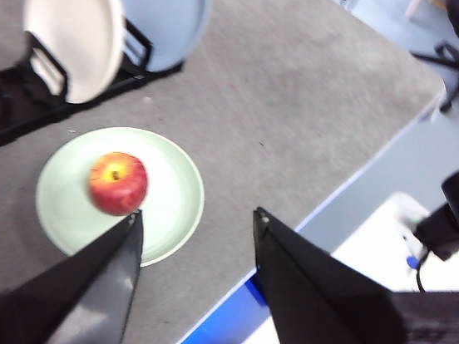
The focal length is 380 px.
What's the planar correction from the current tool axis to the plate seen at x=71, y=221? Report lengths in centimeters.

Left 15.1 centimeters; down 17.0 centimeters.

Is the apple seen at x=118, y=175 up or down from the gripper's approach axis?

Down.

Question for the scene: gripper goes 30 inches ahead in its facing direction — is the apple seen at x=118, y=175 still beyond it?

Nope.

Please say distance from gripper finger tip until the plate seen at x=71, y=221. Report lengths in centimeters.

35.6 centimeters.

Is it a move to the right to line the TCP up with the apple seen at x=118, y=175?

Nope.

